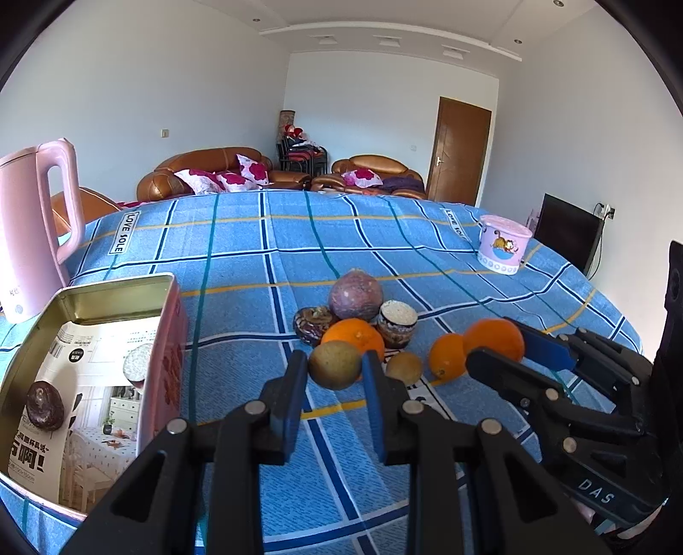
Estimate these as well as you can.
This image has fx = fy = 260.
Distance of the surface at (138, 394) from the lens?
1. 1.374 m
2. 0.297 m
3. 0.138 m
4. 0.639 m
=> 3. 0.138 m
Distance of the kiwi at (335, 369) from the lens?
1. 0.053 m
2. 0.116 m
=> 2. 0.116 m
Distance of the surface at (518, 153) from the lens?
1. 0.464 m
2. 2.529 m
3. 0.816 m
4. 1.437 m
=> 2. 2.529 m
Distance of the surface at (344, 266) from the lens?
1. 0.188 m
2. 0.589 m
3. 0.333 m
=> 3. 0.333 m
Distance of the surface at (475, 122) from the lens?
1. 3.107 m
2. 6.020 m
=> 1. 3.107 m
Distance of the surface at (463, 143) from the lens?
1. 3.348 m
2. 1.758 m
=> 1. 3.348 m
